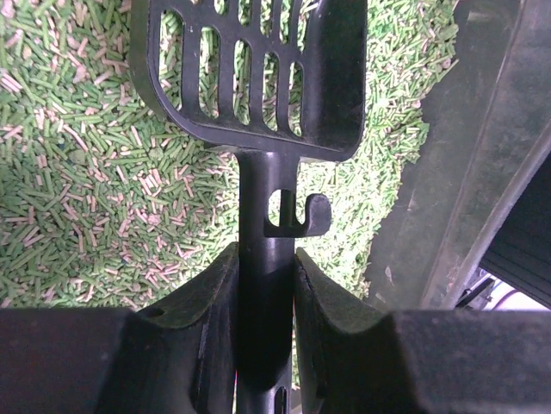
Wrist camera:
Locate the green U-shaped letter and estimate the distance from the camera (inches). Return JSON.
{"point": null, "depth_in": null}

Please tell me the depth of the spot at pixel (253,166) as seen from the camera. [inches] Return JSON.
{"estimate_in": 4.9}

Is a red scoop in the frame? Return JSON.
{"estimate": false}

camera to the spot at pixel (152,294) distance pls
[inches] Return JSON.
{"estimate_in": 6.5}

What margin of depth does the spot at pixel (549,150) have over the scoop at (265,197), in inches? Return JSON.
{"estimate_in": 1.4}

